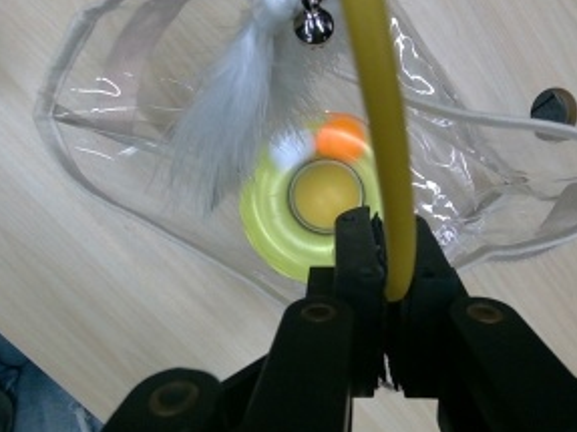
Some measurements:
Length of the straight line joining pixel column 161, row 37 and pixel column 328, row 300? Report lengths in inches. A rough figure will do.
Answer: 14
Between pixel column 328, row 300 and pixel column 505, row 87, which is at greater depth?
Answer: pixel column 505, row 87
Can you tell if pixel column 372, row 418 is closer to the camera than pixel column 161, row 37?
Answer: no
